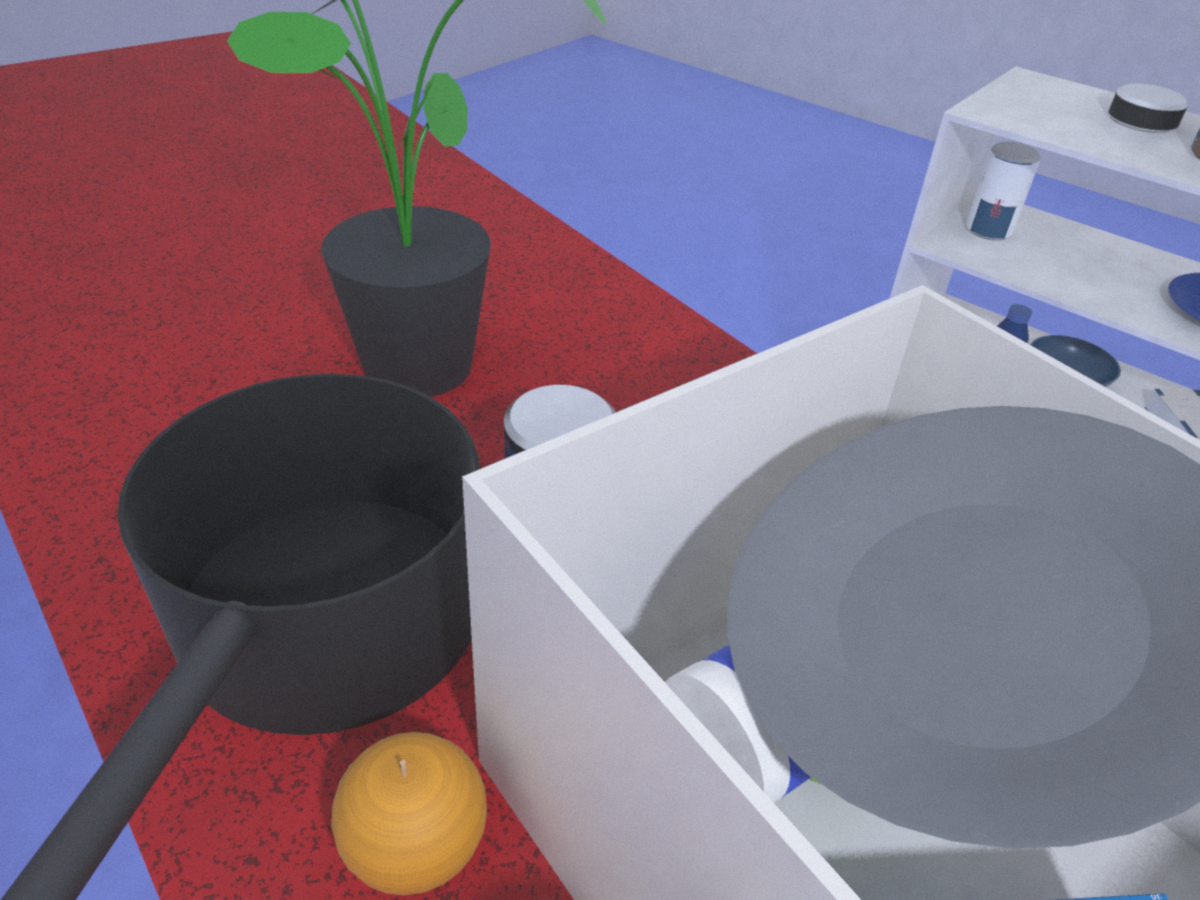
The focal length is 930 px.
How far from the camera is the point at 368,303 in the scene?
2.327ft

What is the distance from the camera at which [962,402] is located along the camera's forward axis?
20.98 inches

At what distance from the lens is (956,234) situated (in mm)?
1347

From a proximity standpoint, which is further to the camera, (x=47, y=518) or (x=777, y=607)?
(x=47, y=518)

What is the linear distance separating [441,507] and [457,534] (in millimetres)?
141

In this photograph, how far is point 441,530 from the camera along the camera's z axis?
665 millimetres

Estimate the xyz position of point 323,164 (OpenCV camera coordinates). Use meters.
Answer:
(-0.331, -0.342, 1.119)

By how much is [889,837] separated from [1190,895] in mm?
157

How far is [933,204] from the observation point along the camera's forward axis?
1.31 meters

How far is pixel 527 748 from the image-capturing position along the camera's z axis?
17.77 inches

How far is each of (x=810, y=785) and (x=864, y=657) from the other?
0.16 m

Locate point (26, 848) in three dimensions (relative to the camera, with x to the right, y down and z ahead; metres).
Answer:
(-0.837, 0.582, 1.362)

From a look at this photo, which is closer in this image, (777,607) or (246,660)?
(777,607)

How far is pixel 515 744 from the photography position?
465 millimetres

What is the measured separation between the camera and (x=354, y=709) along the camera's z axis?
0.53 m

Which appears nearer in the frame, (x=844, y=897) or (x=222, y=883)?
(x=844, y=897)

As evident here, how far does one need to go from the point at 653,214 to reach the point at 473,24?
1415mm
